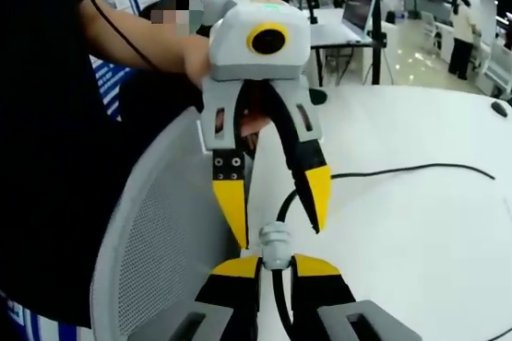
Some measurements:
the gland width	2 cm.
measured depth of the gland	12 cm.
